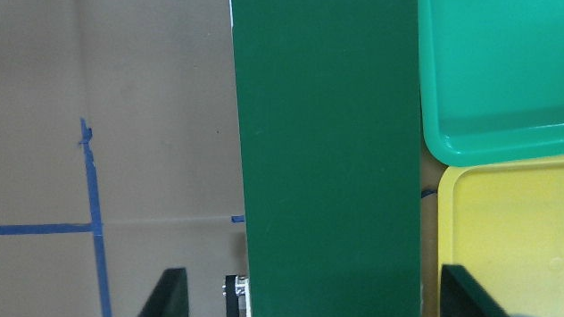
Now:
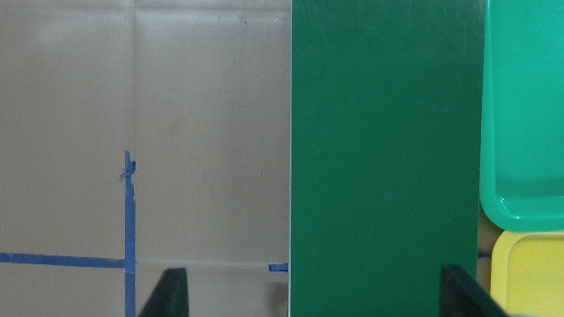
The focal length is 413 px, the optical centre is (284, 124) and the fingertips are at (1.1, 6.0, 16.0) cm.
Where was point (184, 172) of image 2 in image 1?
[141, 135]
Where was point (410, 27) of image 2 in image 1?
out of view
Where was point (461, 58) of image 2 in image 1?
[394, 3]
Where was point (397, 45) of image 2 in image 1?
out of view
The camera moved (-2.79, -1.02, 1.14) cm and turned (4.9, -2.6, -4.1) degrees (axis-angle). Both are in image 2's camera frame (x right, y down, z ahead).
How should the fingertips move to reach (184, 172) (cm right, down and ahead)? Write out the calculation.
In image 1: (141, 135)
Lens distortion: small
Without the rotation = (141, 135) rotated by (-4.9, 2.6, 4.1) degrees = (159, 161)
Disparity in x = 159 - 184 = -25 px
Pixels from centre = 159 - 284 = -125 px
Depth = (focal length * move right - pixels from centre * move ahead) / disparity = (413 * (-2.79) - (-125) * 1.14) / (-25) = (-1152.27 - (-142.5)) / (-25) = -1009.77 / (-25) = 40.4 cm
Right of the camera = (x - centre x) * depth / focal length = (184 - 284) * 40.4 / 413 = -9.8 cm
Down from the camera = (y - centre y) * depth / focal length = (172 - 124) * 40.4 / 413 = 4.7 cm
Offset = (right, down, depth) - fingertips = (-9.8, 4.7, 40.4) - (1.1, 6.0, 16.0) = (-10.9, -1.3, 24.4) cm
If I closed now, would that point be between the fingertips? no
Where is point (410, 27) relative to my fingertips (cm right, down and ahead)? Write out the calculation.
In image 1: out of view, so can't triangulate
Depth by eye: about 31.5 cm
Right of the camera = (x - centre x) * depth / focal length = (410 - 284) * 31.5 / 413 = 9.6 cm
Down from the camera = (y - centre y) * depth / focal length = (27 - 124) * 31.5 / 413 = -7.4 cm
Offset = (right, down, depth) - fingertips = (9.6, -7.4, 31.5) - (1.1, 6.0, 16.0) = (8.5, -13.4, 15.5) cm
If I closed now, would that point be between the fingertips? no
